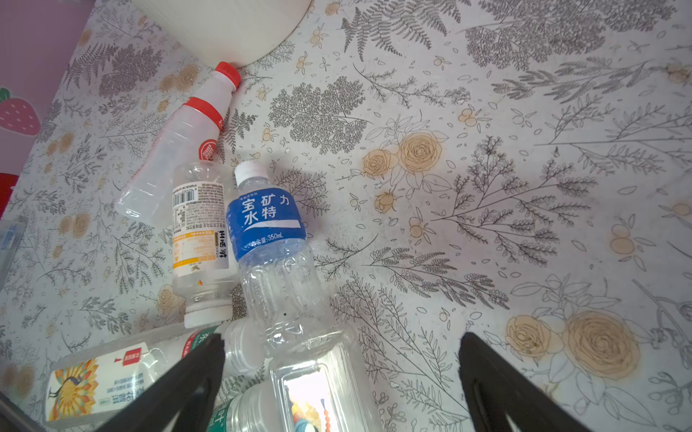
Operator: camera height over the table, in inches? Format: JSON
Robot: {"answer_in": 8.8}
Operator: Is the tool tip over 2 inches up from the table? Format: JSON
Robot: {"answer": true}
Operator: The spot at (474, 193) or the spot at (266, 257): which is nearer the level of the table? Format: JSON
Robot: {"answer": "spot at (474, 193)"}
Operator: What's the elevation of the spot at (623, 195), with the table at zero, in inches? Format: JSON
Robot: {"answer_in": 0.0}
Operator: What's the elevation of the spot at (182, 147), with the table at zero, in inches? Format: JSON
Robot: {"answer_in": 1.8}
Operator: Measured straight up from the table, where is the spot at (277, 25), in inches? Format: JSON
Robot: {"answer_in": 0.8}
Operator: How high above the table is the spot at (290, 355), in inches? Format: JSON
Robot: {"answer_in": 2.4}
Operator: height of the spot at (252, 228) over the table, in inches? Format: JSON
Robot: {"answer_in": 2.5}
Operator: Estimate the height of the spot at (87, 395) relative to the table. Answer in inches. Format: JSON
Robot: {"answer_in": 2.5}
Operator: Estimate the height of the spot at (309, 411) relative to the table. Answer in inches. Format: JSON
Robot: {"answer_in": 2.5}
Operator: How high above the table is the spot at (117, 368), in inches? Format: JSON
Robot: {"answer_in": 2.5}
